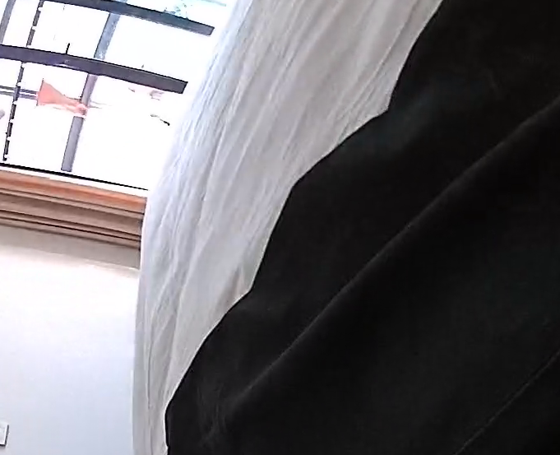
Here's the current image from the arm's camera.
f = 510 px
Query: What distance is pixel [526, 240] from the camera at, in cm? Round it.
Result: 14
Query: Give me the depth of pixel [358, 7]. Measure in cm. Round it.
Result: 40
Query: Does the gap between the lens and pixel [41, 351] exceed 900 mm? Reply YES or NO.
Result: YES
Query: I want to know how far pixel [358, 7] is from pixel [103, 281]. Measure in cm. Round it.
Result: 218
